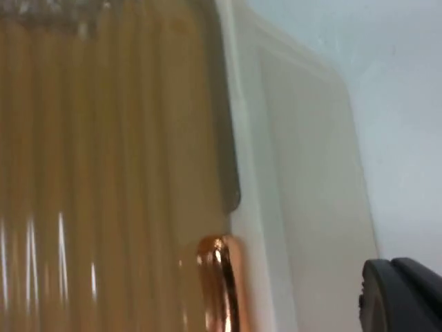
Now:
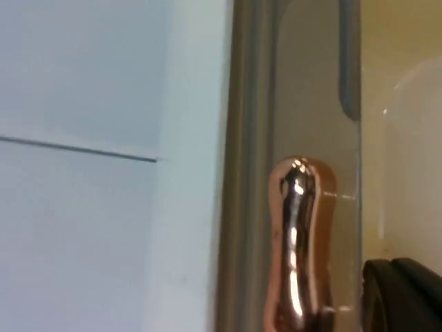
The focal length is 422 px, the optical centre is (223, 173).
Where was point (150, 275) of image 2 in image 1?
out of view
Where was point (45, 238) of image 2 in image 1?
out of view
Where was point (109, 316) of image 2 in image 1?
out of view
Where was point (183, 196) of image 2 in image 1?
out of view
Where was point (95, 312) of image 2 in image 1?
out of view
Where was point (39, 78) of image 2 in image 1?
out of view
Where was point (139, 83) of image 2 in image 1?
out of view
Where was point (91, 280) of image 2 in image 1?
out of view
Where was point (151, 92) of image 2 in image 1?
out of view
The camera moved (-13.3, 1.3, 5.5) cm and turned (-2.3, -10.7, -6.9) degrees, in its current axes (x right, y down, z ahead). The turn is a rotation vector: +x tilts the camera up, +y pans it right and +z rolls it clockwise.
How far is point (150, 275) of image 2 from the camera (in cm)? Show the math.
In image 1: out of view, so can't triangulate
Depth ≈ 41.4 cm
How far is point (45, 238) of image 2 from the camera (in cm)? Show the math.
In image 1: out of view, so can't triangulate
Depth ≈ 34.8 cm
